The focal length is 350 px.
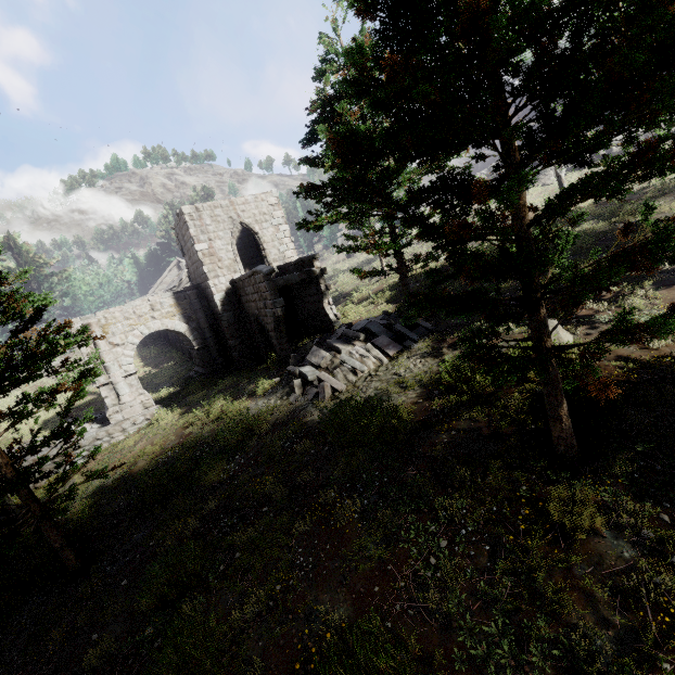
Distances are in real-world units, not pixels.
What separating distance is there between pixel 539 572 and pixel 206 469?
29.3ft

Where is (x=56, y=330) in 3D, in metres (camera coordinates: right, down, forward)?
(-6.56, -0.17, 8.14)

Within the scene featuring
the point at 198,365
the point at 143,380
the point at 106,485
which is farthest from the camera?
the point at 143,380

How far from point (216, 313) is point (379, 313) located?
10.2m

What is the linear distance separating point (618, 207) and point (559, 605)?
23.3 meters

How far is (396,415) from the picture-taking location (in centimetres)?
859

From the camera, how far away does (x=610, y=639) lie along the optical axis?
3.83 m

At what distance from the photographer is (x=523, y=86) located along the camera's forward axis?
14.9 ft

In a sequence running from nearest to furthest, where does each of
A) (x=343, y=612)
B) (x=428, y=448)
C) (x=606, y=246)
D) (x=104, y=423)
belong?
(x=343, y=612)
(x=428, y=448)
(x=606, y=246)
(x=104, y=423)

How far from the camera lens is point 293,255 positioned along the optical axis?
74.5ft

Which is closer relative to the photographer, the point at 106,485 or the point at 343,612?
the point at 343,612

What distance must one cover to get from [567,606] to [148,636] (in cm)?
672

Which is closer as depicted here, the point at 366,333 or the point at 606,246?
the point at 366,333

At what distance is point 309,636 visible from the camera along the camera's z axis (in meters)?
4.87

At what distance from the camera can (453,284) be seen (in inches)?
693

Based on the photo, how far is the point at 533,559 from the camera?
4.81 metres

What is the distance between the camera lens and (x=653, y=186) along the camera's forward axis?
20061 millimetres

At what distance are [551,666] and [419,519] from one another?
241 cm

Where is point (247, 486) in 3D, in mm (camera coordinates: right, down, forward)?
(-2232, 3728, 8670)

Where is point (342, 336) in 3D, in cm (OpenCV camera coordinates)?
(22, -3, 1491)

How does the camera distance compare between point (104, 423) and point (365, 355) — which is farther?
point (104, 423)

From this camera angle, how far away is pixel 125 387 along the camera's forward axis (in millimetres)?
19827

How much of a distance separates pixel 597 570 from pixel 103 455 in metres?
20.6
